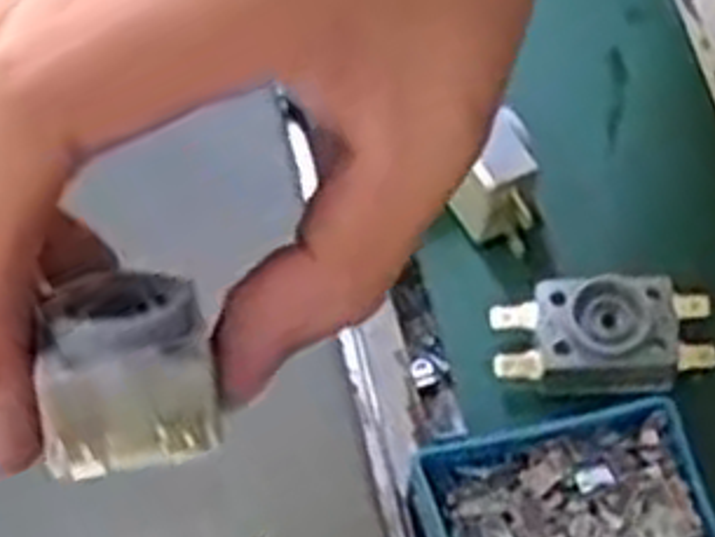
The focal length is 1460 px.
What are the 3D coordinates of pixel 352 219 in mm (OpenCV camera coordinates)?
(0, -8, 247)

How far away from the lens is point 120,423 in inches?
9.40

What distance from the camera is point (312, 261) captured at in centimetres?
24.9

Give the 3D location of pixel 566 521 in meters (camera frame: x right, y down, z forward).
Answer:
(0.052, 0.064, 0.362)

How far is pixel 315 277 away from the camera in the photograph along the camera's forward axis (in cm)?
24.9

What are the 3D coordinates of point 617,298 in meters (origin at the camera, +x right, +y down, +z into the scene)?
(0.070, 0.008, 0.388)

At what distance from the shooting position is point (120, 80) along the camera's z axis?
21.0 cm

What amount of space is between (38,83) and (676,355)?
22.4cm

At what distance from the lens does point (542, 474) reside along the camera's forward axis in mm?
367

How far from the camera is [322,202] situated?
255 mm

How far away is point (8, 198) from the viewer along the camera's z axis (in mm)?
206

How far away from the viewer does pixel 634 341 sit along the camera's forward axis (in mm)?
383

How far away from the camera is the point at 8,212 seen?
207mm
